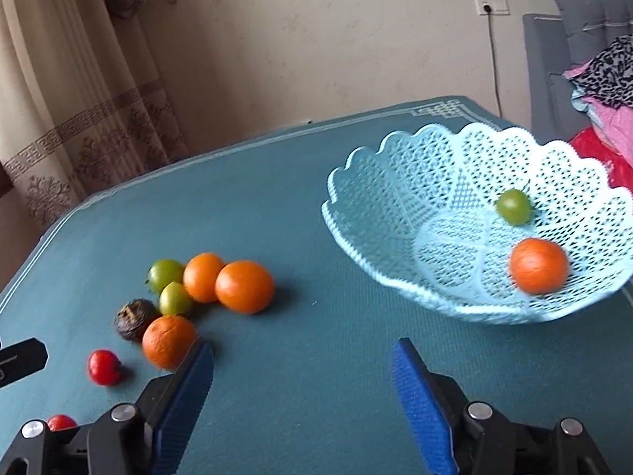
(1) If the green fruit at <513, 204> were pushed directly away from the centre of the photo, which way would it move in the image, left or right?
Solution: right
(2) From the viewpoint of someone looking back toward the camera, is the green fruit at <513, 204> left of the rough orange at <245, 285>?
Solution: yes
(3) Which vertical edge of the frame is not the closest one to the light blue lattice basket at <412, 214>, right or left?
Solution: left
